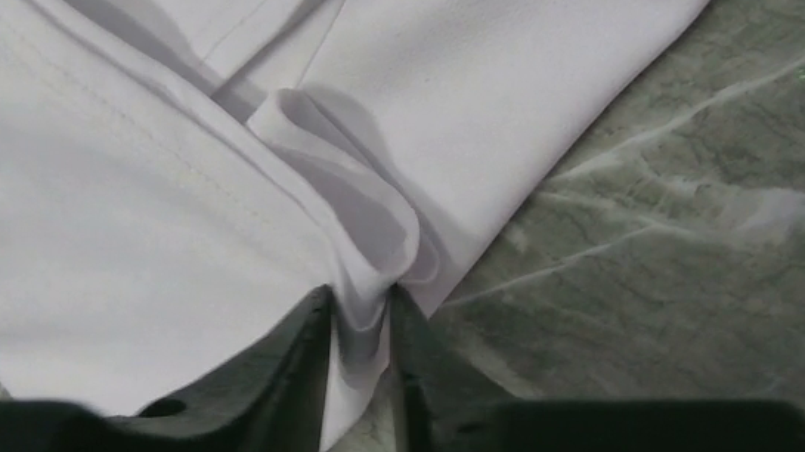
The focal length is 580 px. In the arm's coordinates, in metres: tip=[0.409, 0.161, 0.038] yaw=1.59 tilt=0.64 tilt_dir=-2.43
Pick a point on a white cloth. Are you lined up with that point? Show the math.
White cloth: pixel (104, 235)
Going straight down, the gripper lands at: (360, 298)
Error right in the image ≈ -0.100 m
Error up in the image ≈ -0.002 m
Image right, in the arm's axes = (cos(yaw), sin(yaw)) = (cos(1.59), sin(1.59)) = (-0.019, 1.000)
Image up, in the arm's axes = (-sin(yaw), cos(yaw)) = (-1.000, -0.019)
Move = error right · image right + error up · image up = -0.100 · (-0.019, 1.000) + (-0.002) · (-1.000, -0.019) = (0.004, -0.100) m
Target = tip + move = (0.409, 0.161) + (0.004, -0.100) = (0.413, 0.061) m
Distance to move = √(0.004² + (-0.100)²) = 0.100 m
Lined up (within 0.02 m)? 0.100 ≥ 0.02, so no
